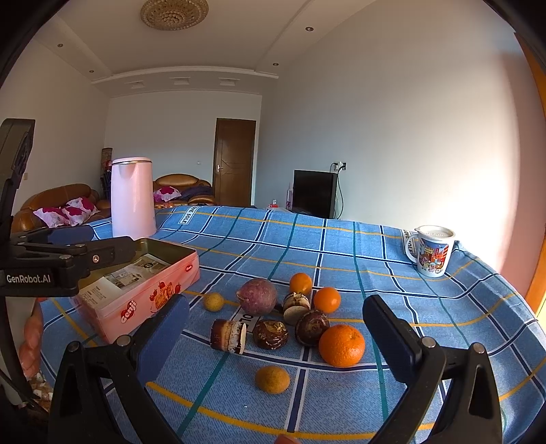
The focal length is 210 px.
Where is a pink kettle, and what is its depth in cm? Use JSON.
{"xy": [133, 198], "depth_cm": 44.3}
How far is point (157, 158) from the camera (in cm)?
363.8
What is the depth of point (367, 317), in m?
0.100
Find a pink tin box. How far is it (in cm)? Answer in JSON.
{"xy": [136, 293], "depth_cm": 19.7}
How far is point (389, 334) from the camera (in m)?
0.077
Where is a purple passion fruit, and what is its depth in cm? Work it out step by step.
Position in the image: (256, 296)
Edge pixels: (239, 304), (276, 290)
Apparent size = √((276 − 239)² + (304 − 290)²) = 40 px
Actual size ≈ 4.7 cm
Distance = focal length × actual size ÷ apparent size = 210 × 4.7 ÷ 40 = 24.7 cm
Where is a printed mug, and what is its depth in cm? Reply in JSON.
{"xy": [433, 251], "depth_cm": 34.8}
